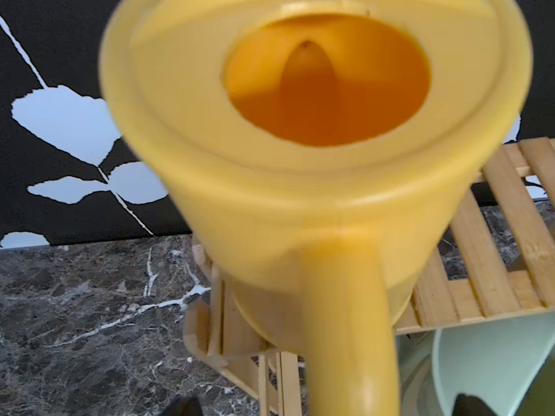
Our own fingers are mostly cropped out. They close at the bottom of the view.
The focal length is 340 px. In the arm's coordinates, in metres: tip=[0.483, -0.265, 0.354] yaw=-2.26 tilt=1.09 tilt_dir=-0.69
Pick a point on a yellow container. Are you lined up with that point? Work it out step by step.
Yellow container: at (285, 15)
Spot straight below the gripper: (326, 410)
Gap right in the image ≈ -0.010 m
Gap up in the image ≈ 0.069 m
Image right, in the arm's axes = (cos(yaw), sin(yaw)) = (cos(-2.26), sin(-2.26)) = (-0.636, -0.772)
Image up, in the arm's axes = (-sin(yaw), cos(yaw)) = (0.772, -0.636)
Move = gap right * image right + gap up * image up = -0.010 * (-0.636, -0.772) + 0.069 * (0.772, -0.636) = (0.060, -0.036) m
New position = tip + move = (0.483, -0.265) + (0.060, -0.036) = (0.543, -0.301) m
Distance to move = sqrt(0.060^2 + (-0.036)^2) = 0.070 m
Lined up (within 0.02 m)? 0.070 >= 0.02, so no
